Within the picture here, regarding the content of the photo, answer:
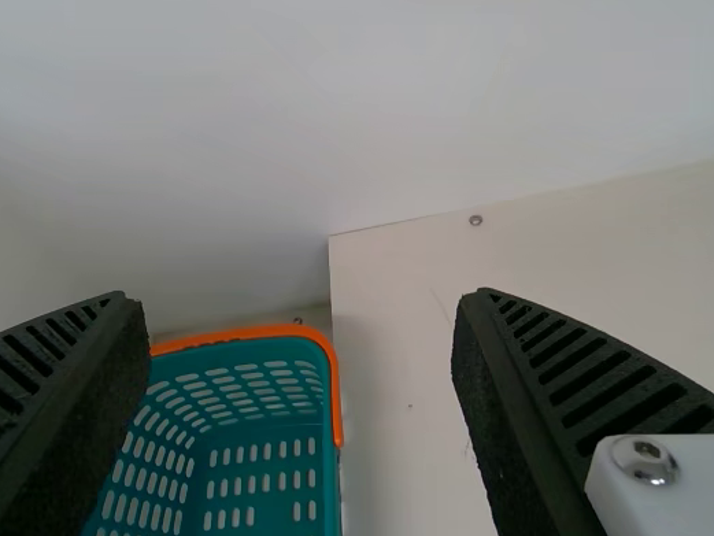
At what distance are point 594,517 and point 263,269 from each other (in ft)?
2.105

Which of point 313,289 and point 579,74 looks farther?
point 313,289

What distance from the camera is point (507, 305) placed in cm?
11.5

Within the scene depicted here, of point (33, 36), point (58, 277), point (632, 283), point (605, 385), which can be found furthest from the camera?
point (58, 277)

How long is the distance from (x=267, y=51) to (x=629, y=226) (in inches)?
15.84

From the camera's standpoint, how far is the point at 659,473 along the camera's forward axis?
0.216ft

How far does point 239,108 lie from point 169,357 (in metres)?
0.269

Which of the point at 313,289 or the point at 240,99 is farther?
the point at 313,289

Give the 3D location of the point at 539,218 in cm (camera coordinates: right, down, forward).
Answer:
(20.0, -5.4, 59.2)

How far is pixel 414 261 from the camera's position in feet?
1.963

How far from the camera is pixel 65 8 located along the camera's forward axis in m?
0.403

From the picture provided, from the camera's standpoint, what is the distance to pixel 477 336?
106mm

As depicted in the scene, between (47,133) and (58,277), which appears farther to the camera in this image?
(58,277)

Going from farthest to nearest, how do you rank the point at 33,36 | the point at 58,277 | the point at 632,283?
the point at 58,277
the point at 632,283
the point at 33,36

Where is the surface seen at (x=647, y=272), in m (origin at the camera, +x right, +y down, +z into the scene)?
(0.284, 0.004, 0.530)

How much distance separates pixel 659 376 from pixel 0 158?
60.8 centimetres

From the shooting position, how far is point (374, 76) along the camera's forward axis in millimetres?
469

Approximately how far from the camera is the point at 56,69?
444mm

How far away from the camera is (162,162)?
0.536 meters

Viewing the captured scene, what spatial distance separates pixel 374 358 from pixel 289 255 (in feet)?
0.632

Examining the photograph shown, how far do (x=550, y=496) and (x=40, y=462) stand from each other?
0.069 meters

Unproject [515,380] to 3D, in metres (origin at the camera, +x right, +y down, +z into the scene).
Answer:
(0.027, 0.019, 0.093)

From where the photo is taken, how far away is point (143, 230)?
620 mm
